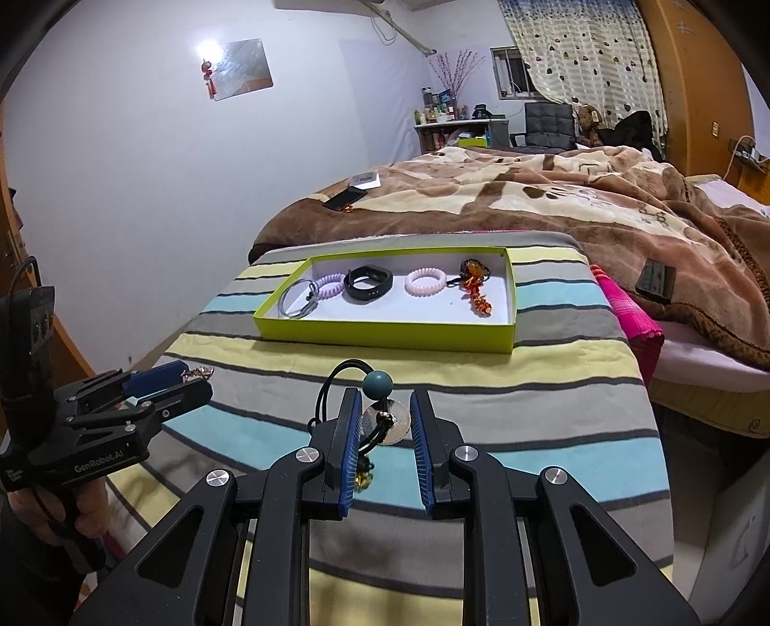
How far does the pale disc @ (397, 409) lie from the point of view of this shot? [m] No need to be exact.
Roughly 0.12 m
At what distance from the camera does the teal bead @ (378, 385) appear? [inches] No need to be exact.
Roughly 5 in
